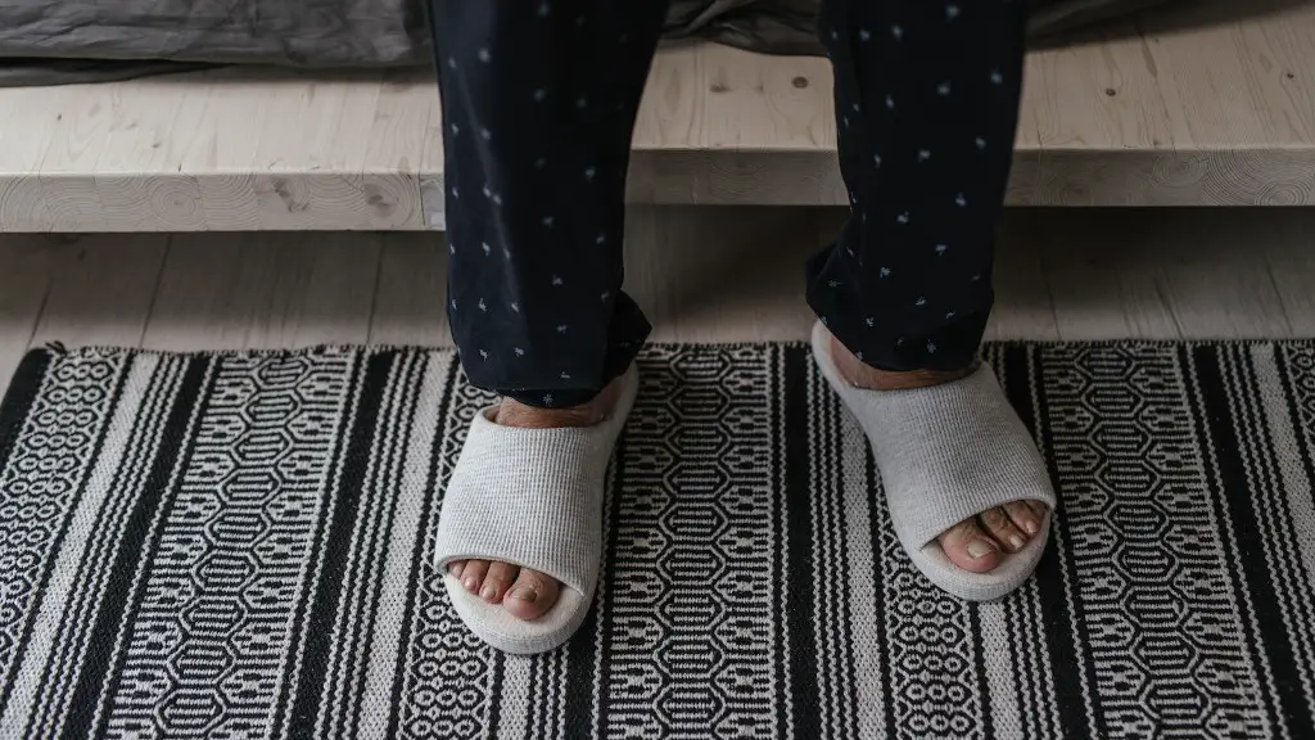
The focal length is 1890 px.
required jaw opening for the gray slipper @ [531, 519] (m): 0.12
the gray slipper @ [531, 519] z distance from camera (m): 1.40
